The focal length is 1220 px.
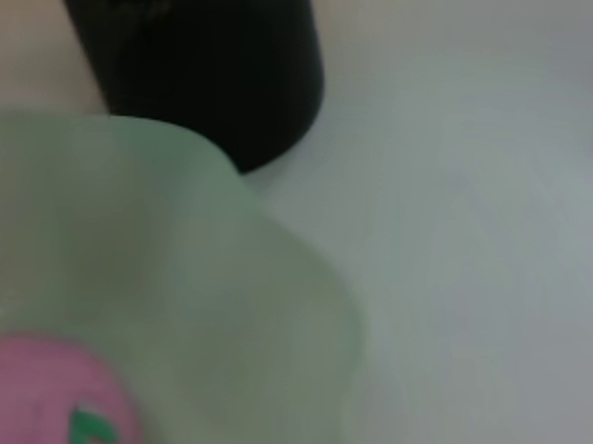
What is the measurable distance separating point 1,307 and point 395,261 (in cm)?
13.1

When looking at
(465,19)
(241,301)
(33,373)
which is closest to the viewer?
(33,373)

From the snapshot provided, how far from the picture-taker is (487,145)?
1.370 feet

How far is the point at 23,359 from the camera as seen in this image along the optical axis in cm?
35.0

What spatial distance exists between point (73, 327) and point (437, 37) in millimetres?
167

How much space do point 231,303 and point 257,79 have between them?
72 millimetres

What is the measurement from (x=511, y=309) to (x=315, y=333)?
2.38 inches

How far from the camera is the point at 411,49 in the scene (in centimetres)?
44.3

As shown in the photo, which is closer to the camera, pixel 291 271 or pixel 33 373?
pixel 33 373

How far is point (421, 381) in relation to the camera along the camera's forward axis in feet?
1.241

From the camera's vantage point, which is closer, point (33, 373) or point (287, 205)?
point (33, 373)

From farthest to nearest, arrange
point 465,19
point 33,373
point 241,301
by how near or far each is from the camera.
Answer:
point 465,19 → point 241,301 → point 33,373

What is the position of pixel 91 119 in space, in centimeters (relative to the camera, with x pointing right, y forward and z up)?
(-6.4, 37.7, 3.2)

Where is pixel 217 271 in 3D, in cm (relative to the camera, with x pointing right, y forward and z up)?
(-2.5, 38.1, -1.5)

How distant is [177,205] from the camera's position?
369mm

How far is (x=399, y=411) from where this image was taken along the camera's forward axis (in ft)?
1.228

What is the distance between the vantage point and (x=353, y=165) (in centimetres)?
42.1

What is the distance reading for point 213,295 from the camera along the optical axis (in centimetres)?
38.5

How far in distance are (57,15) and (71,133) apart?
0.358ft

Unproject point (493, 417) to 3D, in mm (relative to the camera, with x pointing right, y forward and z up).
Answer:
(57, 370, -57)

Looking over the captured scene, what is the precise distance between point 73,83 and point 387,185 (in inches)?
5.05

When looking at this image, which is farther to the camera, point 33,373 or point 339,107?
point 339,107

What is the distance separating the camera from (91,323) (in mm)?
395
